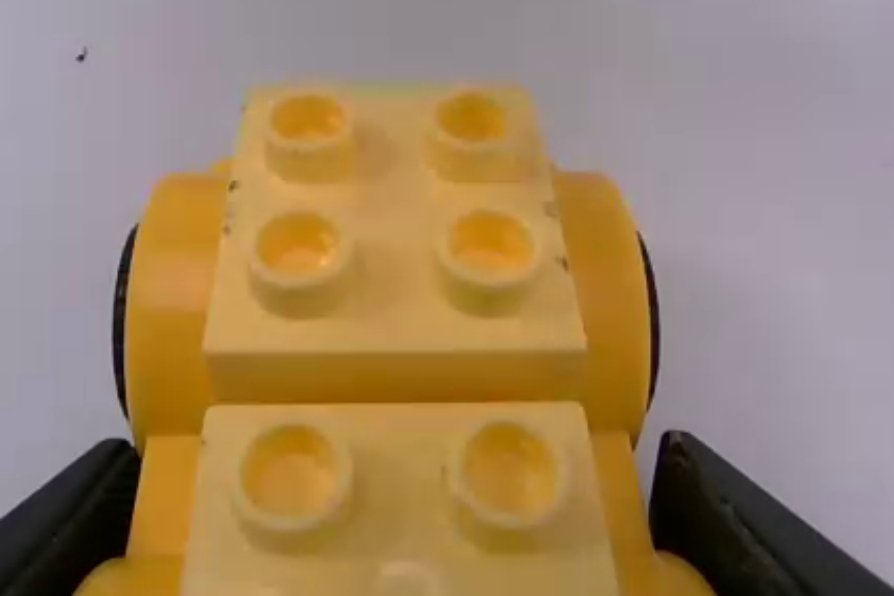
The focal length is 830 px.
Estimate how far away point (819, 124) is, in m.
0.152
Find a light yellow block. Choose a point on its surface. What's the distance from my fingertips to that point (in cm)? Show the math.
Where the fingertips would meet: at (394, 483), depth ≈ 9.5 cm
Light yellow block: at (370, 540), depth ≈ 6.1 cm
Forward = object depth - fingertip depth = 6.1 - 9.5 = -3.4 cm
Right of the fingertips ≈ -0.2 cm
Down from the fingertips ≈ -0.8 cm
Total distance = √(forward² + right² + down²) = √((-3.4)² + (-0.2)² + (-0.8)²) = 3.5 cm
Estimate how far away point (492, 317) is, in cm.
6.9
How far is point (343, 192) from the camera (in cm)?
7.6
